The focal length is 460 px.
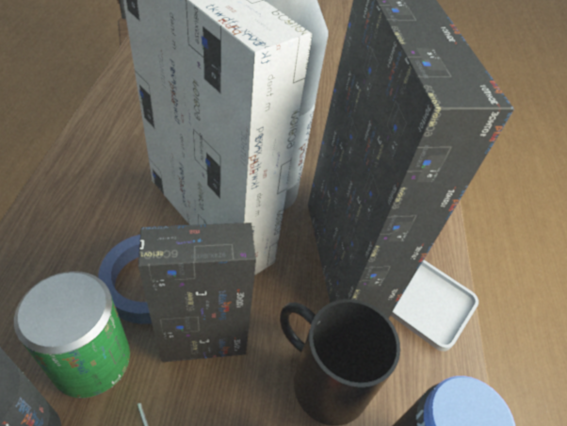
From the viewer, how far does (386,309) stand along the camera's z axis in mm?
479

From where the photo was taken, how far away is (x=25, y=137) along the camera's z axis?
1.961m

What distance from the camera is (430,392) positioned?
0.332 m

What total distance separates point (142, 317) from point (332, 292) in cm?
20.4

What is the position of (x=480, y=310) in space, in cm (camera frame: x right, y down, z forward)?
(70.2, 34.7, 165.1)

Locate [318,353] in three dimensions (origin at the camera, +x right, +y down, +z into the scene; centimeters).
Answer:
(3.7, 14.7, 48.5)

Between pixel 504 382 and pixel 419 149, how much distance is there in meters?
1.462

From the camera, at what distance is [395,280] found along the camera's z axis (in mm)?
433

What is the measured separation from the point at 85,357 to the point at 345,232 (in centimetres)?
25.6

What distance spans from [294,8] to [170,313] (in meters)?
0.287

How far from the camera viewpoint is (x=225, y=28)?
1.060 feet

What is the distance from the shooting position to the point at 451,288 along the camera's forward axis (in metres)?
0.556

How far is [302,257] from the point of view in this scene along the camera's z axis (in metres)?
0.566

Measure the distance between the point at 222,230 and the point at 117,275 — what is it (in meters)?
0.223

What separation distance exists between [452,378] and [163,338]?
24.9 centimetres

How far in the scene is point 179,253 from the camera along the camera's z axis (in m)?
0.341

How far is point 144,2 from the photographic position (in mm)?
400

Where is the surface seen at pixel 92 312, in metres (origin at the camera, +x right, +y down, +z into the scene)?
(-0.154, 0.080, 0.376)
